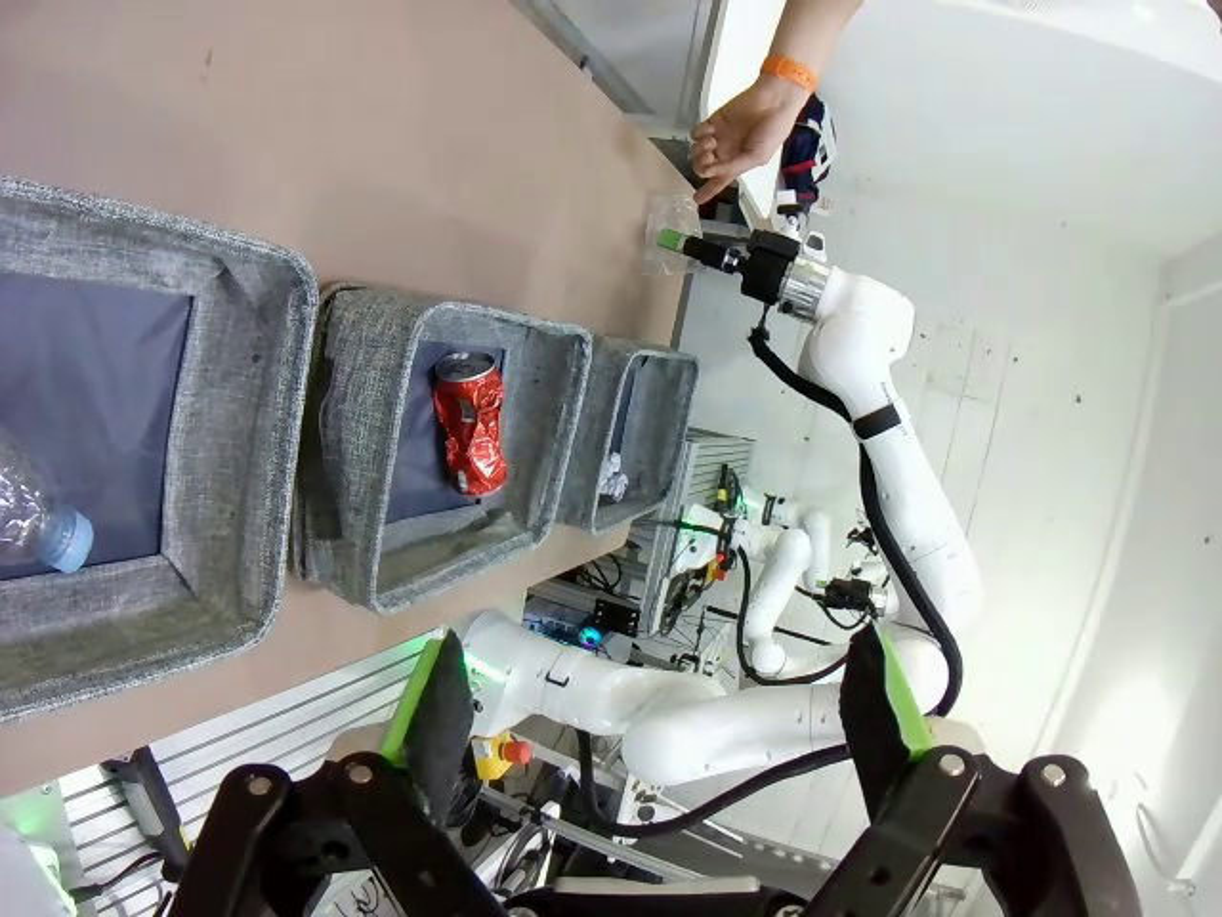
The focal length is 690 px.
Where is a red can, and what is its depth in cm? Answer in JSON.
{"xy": [468, 386], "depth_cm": 55.0}
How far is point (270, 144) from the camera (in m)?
0.356
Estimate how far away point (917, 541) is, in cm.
74.9
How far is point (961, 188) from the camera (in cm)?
299.6
